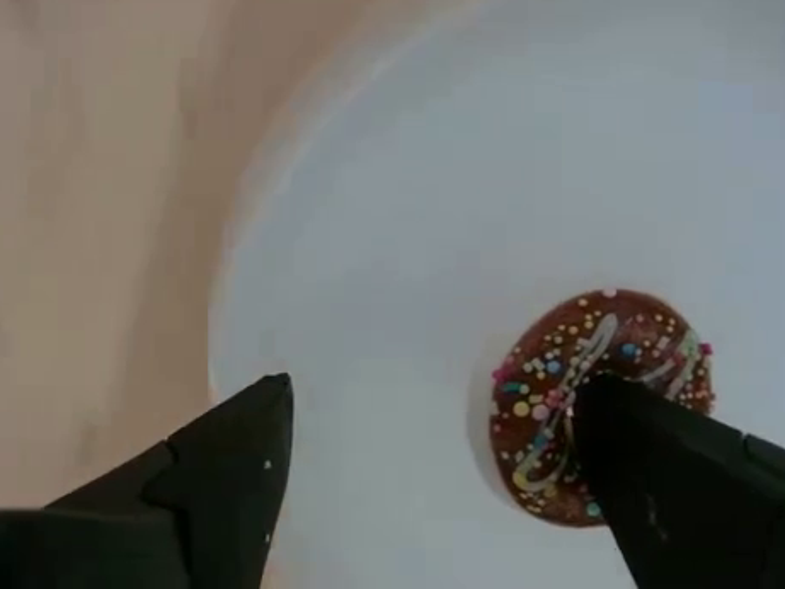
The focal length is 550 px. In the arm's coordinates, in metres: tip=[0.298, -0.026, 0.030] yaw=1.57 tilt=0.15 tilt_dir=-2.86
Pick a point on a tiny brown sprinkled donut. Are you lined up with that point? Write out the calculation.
Tiny brown sprinkled donut: pixel (544, 375)
Going straight down, the gripper lands at: (422, 352)
Offset right in the picture ≈ 0.021 m
Offset up in the picture ≈ 0.005 m, ignoring height (the point only appears below the landing spot because of the viewpoint)
Picture right, in the arm's axes = (cos(yaw), sin(yaw)) = (cos(1.57), sin(1.57)) = (0.001, 1.000)
Picture up, in the arm's axes = (-sin(yaw), cos(yaw)) = (-1.000, 0.001)
Move = offset right · picture right + offset up · picture up = 0.021 · (0.001, 1.000) + 0.005 · (-1.000, 0.001) = (-0.005, 0.021) m
Goal = tip + move = (0.298, -0.026) + (-0.005, 0.021) = (0.293, -0.005) m
Length of the move = √((-0.005)² + 0.021²) = 0.022 m
Lined up (within 0.02 m)? 0.022 ≥ 0.02, so no
